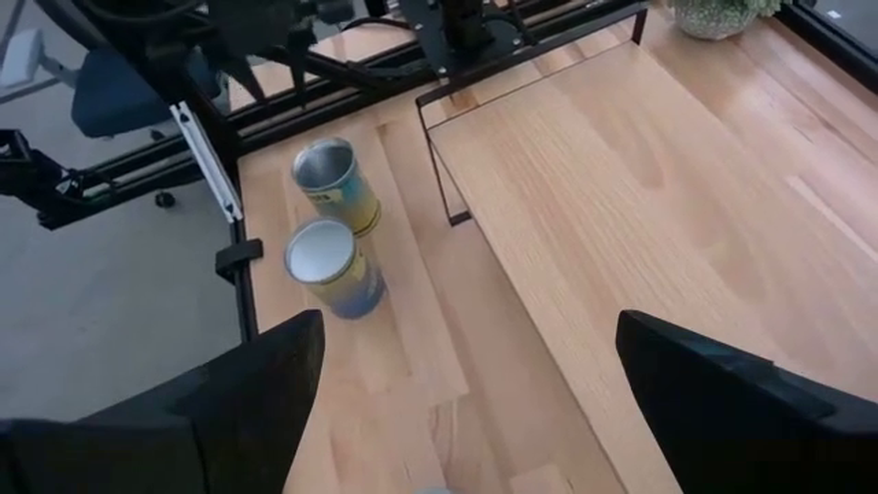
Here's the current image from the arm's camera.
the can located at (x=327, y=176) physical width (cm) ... 5.8
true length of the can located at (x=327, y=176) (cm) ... 11.2
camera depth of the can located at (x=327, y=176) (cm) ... 46.1
